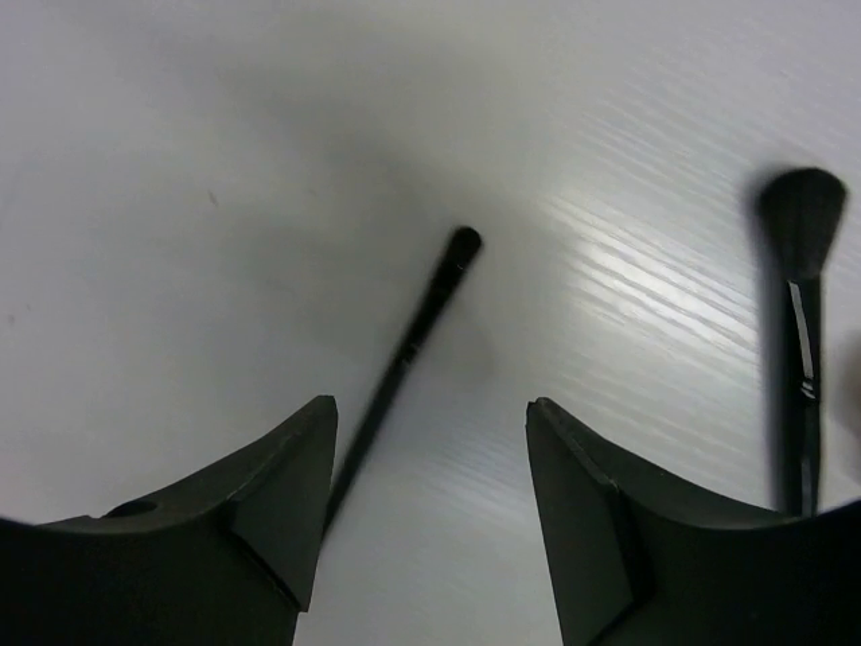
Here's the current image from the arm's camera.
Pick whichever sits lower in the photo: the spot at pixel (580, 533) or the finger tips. The spot at pixel (580, 533)
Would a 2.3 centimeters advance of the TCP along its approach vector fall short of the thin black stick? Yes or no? Yes
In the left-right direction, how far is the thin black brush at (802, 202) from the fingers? 10.8 centimeters right
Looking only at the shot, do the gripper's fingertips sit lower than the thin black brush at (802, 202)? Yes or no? Yes
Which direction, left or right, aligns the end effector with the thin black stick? Right
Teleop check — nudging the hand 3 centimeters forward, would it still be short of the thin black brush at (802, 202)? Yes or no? Yes
